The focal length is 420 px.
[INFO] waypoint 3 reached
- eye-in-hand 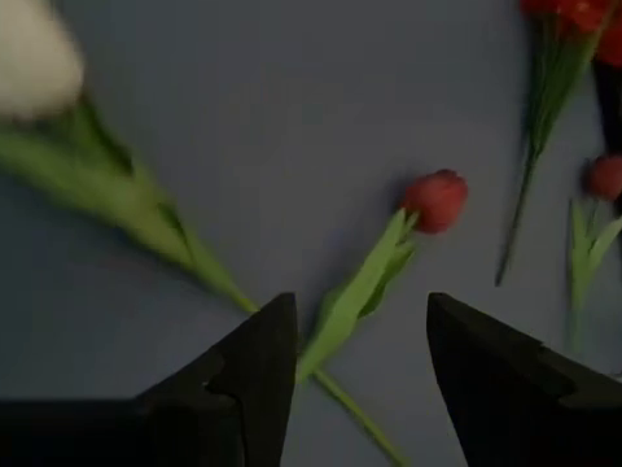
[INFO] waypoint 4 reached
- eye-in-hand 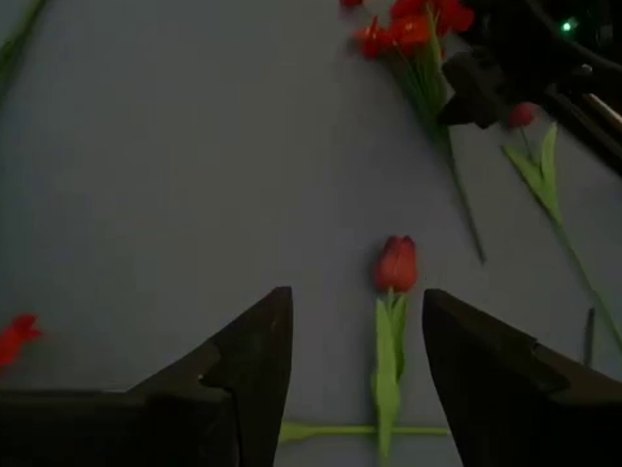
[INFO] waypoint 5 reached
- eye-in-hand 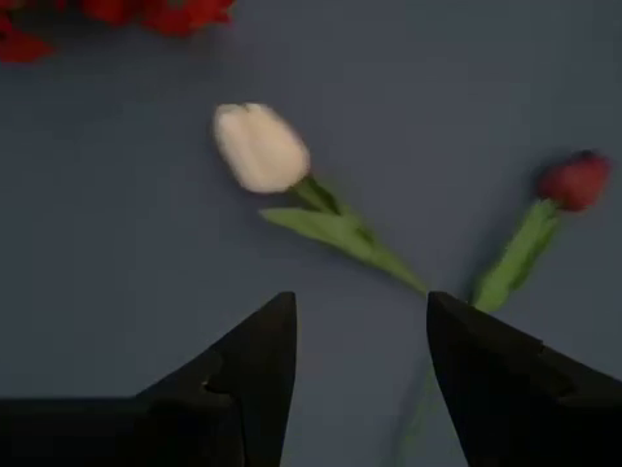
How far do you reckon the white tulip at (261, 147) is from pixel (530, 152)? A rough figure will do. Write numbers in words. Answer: one hundred ninety-three millimetres
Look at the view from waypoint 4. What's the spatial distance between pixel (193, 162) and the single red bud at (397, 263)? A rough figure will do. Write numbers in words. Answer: one hundred sixty-six millimetres
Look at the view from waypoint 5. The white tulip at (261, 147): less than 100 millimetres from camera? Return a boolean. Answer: false
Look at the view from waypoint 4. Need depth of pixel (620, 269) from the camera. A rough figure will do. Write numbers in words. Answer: five hundred five millimetres
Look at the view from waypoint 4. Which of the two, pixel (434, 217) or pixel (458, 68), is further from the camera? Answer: pixel (434, 217)
